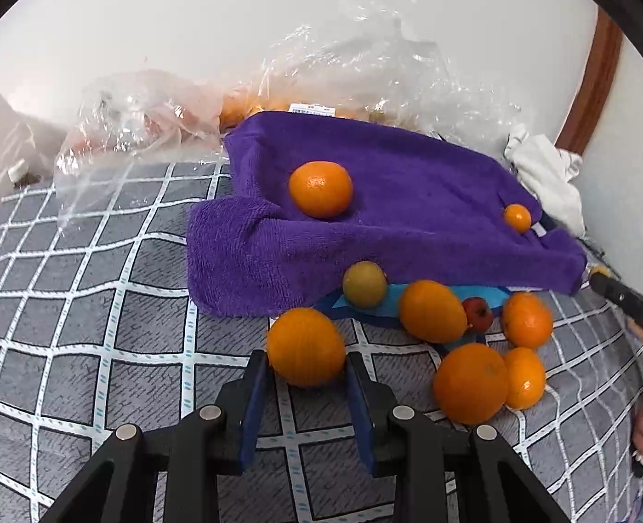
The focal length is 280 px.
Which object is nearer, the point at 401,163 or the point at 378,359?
the point at 378,359

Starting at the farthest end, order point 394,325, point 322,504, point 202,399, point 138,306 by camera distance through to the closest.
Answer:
point 394,325 → point 138,306 → point 202,399 → point 322,504

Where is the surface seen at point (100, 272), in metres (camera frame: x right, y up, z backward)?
(-0.132, -0.004, -0.132)

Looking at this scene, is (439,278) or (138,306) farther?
(439,278)

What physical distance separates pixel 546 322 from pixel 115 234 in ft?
0.968

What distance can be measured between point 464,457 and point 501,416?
0.280 ft

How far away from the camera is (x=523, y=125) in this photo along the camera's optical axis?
17.55 inches

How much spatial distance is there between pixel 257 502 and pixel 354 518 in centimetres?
3.8

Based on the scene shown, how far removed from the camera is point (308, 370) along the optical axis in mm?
101

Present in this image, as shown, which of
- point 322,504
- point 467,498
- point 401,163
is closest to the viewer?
point 467,498

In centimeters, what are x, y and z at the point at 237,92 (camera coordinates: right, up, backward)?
(-10.8, 23.2, -32.2)

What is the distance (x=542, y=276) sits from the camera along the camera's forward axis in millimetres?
196

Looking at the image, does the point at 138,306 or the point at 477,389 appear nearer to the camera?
the point at 477,389

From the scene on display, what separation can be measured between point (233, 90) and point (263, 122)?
0.139m

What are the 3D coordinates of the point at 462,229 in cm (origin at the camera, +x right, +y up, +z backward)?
(12.6, 3.1, -23.1)

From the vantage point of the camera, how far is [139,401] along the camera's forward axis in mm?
91

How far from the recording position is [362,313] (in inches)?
5.90

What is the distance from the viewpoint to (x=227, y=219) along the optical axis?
4.99 inches

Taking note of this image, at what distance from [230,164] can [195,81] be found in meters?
0.249

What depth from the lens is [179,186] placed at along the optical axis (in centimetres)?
20.0

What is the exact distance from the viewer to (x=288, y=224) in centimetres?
13.3

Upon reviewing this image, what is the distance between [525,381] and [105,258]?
0.834ft

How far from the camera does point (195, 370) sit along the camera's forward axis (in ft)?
0.355
